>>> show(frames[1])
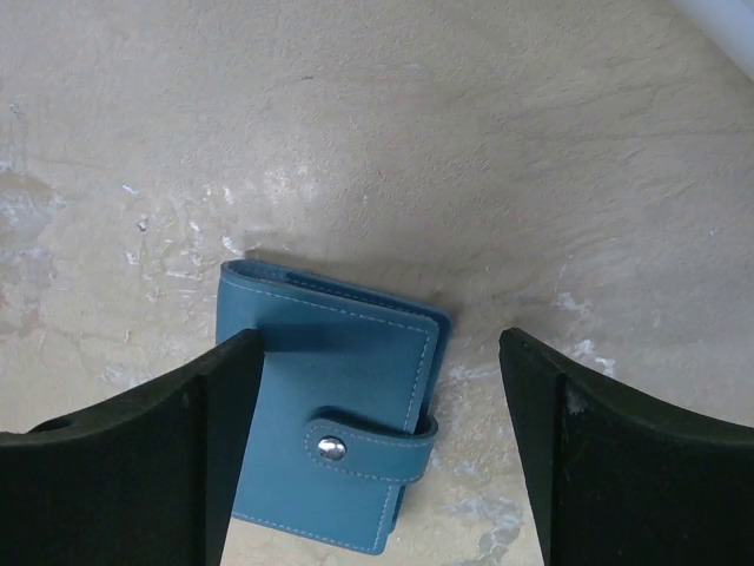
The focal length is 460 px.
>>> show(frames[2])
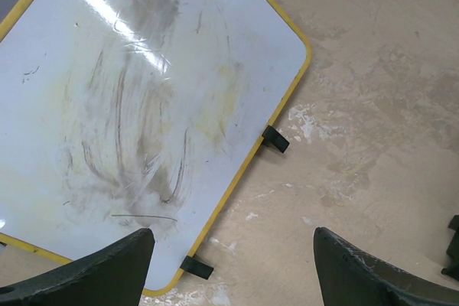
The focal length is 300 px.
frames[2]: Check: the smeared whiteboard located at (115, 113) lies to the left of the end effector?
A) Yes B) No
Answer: A)
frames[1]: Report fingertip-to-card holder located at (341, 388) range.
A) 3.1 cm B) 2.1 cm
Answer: B)
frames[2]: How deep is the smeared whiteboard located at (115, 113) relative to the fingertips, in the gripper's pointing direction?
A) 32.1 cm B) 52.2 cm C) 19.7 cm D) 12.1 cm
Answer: D)
